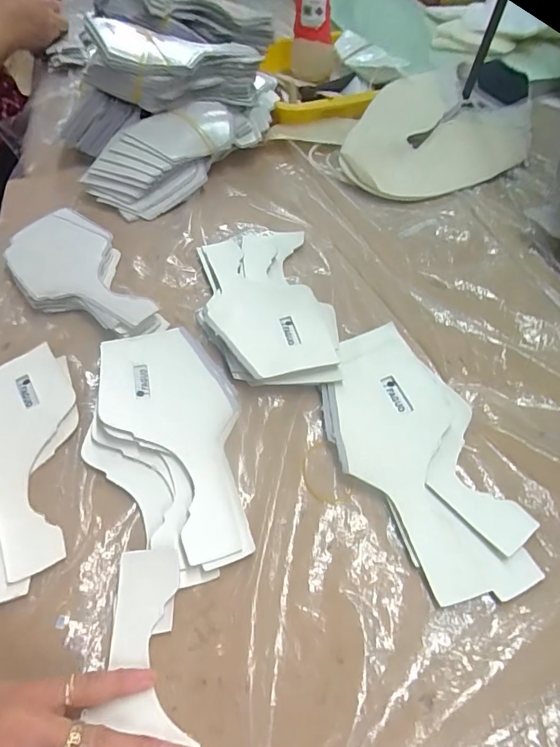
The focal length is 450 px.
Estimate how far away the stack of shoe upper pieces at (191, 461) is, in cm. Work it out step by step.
Opposite edges: (154, 332), (184, 586)
Actual span ≈ 19.3 cm
Span in the image = √((184 − 154)² + (586 − 332)²) = 256 px
Distance from the camera = focal length × actual span ÷ span in the image = 450 × 19.3 ÷ 256 = 33.9 cm
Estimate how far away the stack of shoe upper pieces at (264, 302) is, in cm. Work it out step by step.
Opposite edges: (268, 231), (268, 384)
Actual span ≈ 14.2 cm
Span in the image = 384 − 231 = 153 px
Distance from the camera = focal length × actual span ÷ span in the image = 450 × 14.2 ÷ 153 = 41.8 cm
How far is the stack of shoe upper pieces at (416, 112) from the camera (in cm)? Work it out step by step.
Opposite edges: (339, 158), (530, 109)
Actual span ≈ 24.2 cm
Span in the image = √((530 − 339)² + (158 − 109)²) = 197 px
Distance from the camera = focal length × actual span ÷ span in the image = 450 × 24.2 ÷ 197 = 55.3 cm
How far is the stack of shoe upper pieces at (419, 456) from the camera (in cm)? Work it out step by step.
Opposite edges: (340, 344), (517, 596)
Actual span ≈ 22.5 cm
Span in the image = √((517 − 340)² + (596 − 344)²) = 308 px
Distance from the camera = focal length × actual span ÷ span in the image = 450 × 22.5 ÷ 308 = 32.9 cm
